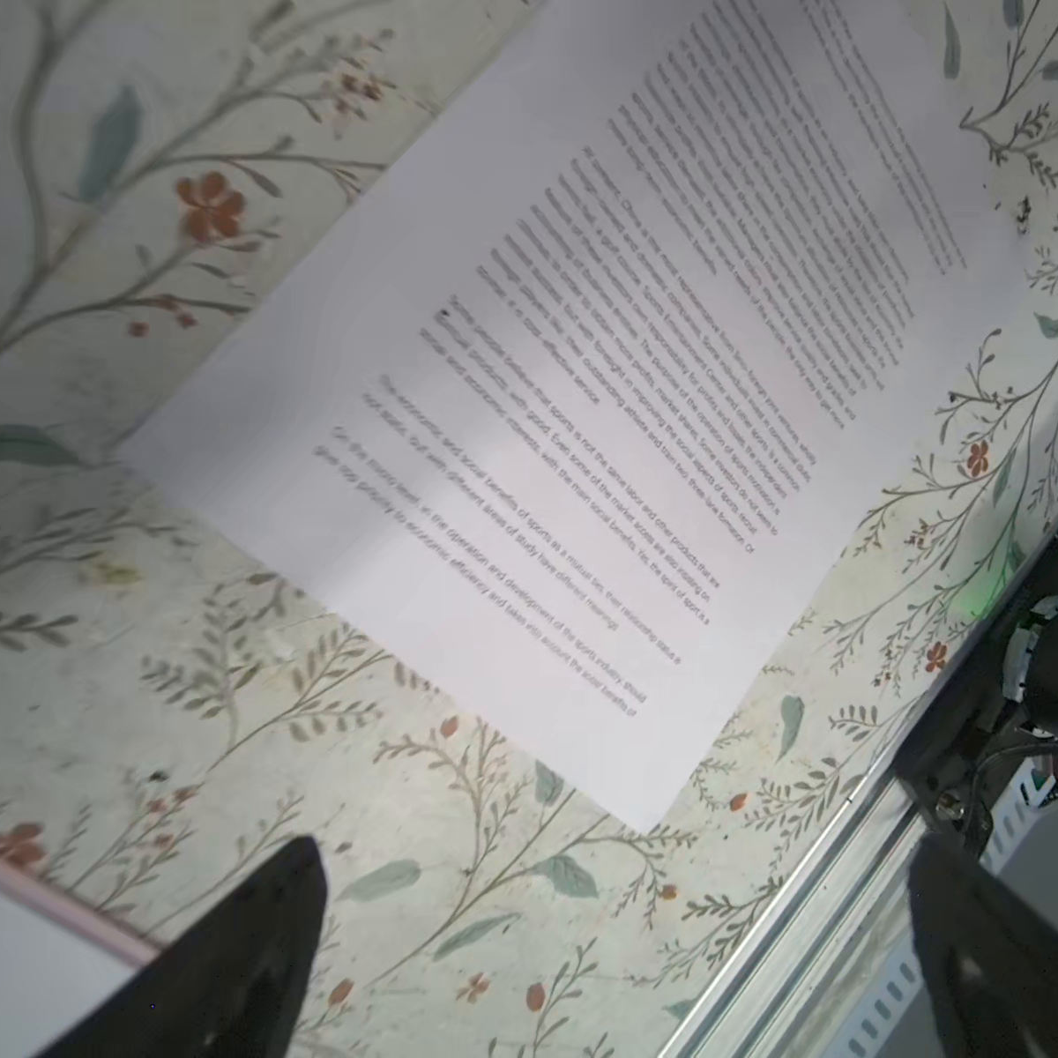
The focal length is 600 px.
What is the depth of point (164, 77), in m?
0.15
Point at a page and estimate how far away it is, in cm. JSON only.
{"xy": [558, 420], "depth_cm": 19.9}
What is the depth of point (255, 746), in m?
0.17
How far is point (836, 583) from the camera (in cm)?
26.1
